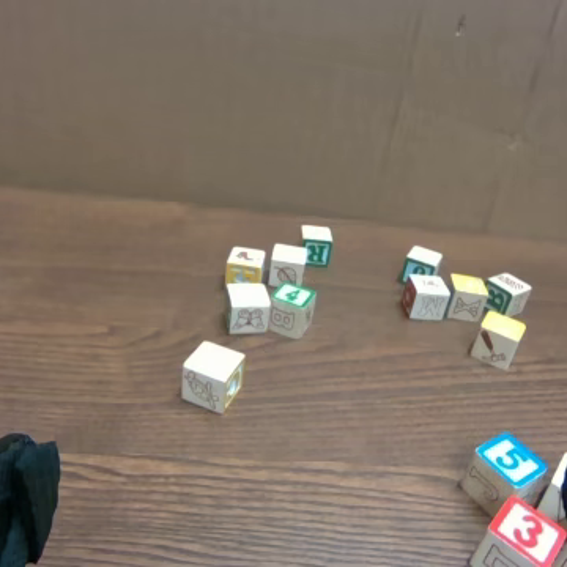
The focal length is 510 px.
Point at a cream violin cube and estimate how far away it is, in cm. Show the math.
Position in the image: (504, 473)
Edge pixels: (480, 504), (527, 449)
Size in pixels = √((527 - 480)² + (504 - 449)²) = 72 px
Actual size ≈ 4.1 cm
Depth = focal length × actual size / size in pixels = 510 × 4.1 / 72 = 29.0 cm
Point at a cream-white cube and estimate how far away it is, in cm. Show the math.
Position in the image: (249, 301)
Edge pixels: (248, 284), (248, 333)
Size in pixels = 333 - 284 = 49 px
Actual size ≈ 3.8 cm
Depth = focal length × actual size / size in pixels = 510 × 3.8 / 49 = 39.6 cm
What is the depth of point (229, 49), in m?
0.543
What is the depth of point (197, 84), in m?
0.560
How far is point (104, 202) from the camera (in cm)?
58.8
